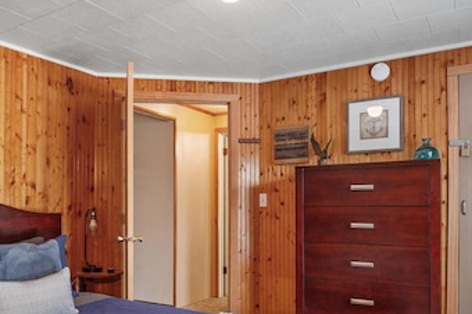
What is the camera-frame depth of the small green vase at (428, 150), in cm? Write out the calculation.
Edges: (413, 153), (440, 153)
Actual size across the view: about 18.6 cm
Size in pixels = 440 - 413 = 27 px
Focal length: about 430 px
Distance = focal length * actual size / size in pixels = 430 * 18.6 / 27 = 296.2 cm
